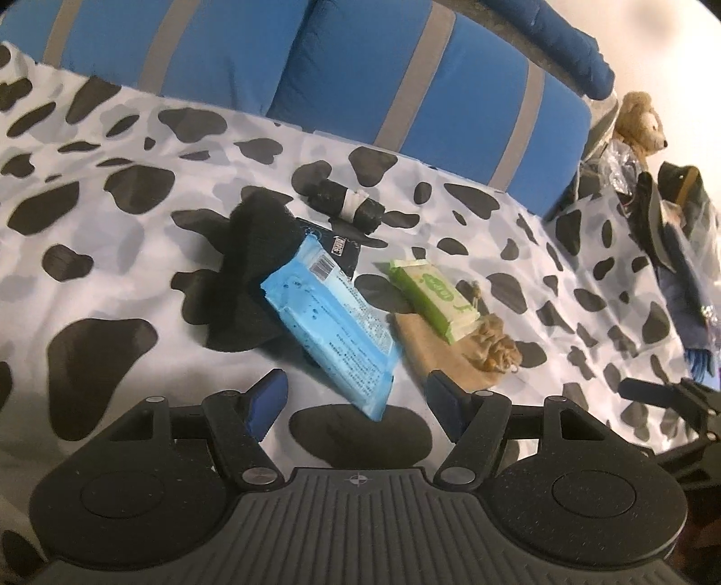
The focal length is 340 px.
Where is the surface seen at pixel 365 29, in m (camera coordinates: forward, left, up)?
(0.382, -0.012, 0.405)

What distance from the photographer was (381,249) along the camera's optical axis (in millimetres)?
374

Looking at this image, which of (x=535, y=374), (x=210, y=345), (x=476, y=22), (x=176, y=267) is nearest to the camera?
(x=210, y=345)

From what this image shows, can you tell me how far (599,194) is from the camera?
533mm

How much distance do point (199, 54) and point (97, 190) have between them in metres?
0.274

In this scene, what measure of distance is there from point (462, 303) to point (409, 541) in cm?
30.5

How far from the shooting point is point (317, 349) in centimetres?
21.0

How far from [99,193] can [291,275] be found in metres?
0.214

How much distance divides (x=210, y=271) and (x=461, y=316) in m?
0.232

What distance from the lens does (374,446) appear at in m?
0.212

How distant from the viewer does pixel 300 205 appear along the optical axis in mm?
378

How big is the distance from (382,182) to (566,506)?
1.544 feet

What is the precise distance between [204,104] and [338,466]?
1.614ft

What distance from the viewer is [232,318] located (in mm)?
197

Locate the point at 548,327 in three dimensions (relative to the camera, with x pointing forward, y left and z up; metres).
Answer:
(0.410, -0.264, -0.039)

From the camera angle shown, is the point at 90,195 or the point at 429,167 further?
the point at 429,167

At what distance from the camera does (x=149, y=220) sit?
24.9cm

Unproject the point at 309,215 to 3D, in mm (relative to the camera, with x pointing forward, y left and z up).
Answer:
(373, 56, 97)

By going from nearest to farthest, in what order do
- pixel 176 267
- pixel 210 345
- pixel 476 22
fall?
pixel 210 345 → pixel 176 267 → pixel 476 22

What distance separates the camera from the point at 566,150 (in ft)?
1.730

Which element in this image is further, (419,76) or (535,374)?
(419,76)

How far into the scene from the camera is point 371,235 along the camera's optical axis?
1.325 feet
